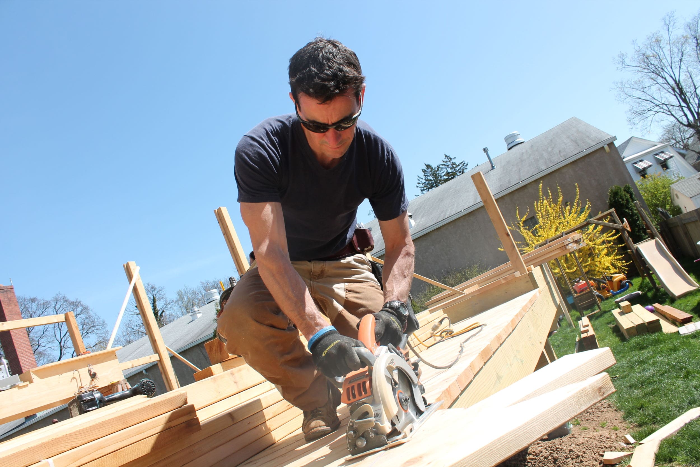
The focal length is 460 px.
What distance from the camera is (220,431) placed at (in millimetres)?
2311

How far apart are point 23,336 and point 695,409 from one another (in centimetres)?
2272

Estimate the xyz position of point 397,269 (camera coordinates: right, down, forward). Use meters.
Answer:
(0.26, 0.20, 2.49)

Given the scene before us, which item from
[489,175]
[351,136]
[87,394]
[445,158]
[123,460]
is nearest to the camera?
[123,460]

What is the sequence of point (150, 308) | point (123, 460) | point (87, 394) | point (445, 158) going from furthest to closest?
point (445, 158) > point (150, 308) > point (87, 394) > point (123, 460)

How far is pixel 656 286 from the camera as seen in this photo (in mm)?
10156

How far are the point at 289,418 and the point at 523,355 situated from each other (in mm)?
1730

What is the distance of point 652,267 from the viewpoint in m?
9.90

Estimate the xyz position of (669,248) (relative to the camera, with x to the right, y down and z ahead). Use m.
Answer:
(10.28, 0.49, 14.73)

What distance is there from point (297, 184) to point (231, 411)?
1236 millimetres

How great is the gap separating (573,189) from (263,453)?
16848 millimetres

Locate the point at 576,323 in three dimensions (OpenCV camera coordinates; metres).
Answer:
(4.96, 1.97, 10.01)

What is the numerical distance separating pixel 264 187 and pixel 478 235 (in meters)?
16.6

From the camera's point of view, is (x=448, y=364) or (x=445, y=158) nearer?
(x=448, y=364)

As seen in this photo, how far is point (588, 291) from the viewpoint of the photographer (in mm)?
11664

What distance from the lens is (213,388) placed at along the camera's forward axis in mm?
2650

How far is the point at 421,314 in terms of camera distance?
18.3 ft

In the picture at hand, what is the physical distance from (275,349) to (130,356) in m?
21.6

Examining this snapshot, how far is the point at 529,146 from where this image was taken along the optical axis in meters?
20.1

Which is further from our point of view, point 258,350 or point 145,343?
point 145,343

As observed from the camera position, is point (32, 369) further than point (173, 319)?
No

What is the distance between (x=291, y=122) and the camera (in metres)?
2.35

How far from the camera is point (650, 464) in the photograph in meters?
2.55
